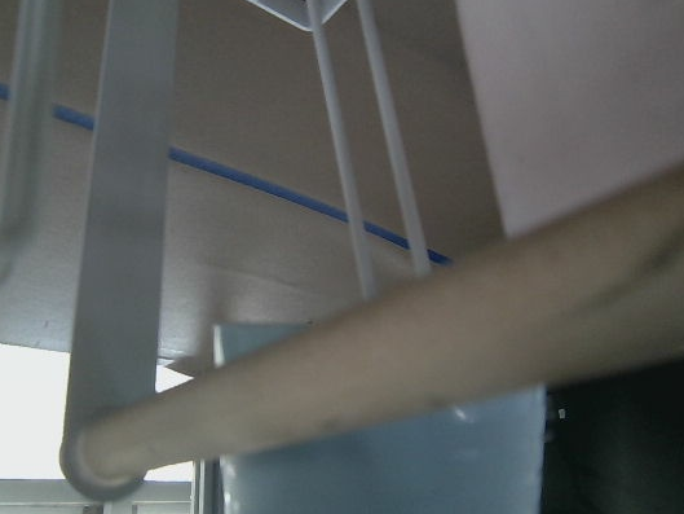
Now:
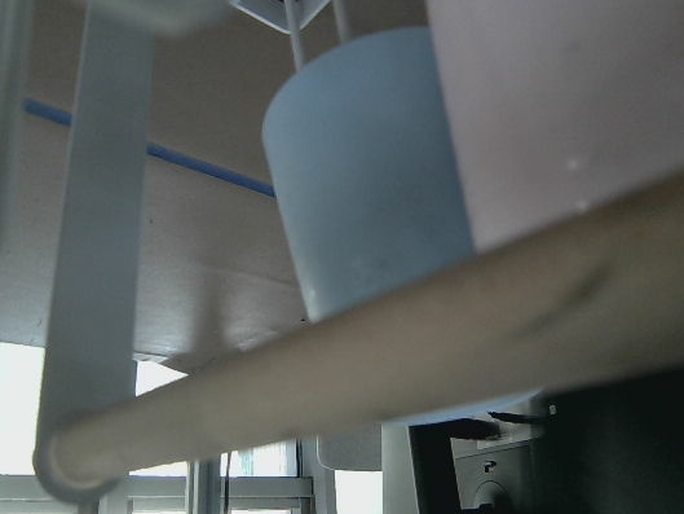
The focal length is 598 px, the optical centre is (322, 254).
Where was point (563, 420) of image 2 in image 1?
[572, 422]
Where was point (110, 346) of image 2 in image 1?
[131, 342]
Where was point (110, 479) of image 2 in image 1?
[137, 476]
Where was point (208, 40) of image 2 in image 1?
[221, 39]
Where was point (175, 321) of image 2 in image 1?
[181, 324]
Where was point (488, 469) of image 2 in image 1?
hidden
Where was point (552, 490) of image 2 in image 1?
[562, 493]
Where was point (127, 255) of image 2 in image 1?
[146, 251]
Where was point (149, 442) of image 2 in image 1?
[179, 435]
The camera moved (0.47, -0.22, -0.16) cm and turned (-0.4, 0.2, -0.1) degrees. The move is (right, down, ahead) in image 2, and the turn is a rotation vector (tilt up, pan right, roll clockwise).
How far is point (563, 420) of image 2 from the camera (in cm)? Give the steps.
Same point in image 1: (572, 422)
Lens distortion: small
Corrected for the turn = (572, 422) rotated by (0.4, -0.2, 0.1) degrees = (569, 418)
Shift in x = 569 - 563 = 6 px, too small to triangulate
Depth ≈ 51.6 cm
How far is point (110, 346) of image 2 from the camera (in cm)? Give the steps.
Same point in image 1: (131, 342)
Lens distortion: small
Corrected for the turn = (131, 342) rotated by (0.4, -0.2, 0.1) degrees = (129, 338)
Shift in x = 129 - 110 = 19 px
Pixels from centre = 129 - 322 = -193 px
Depth = (focal length × move right - pixels from centre × move ahead) / shift = (598 × 0.47 - (-193) × (-0.16)) / 19 = (281.06 - 30.88) / 19 = 250.18 / 19 = 13.2 cm
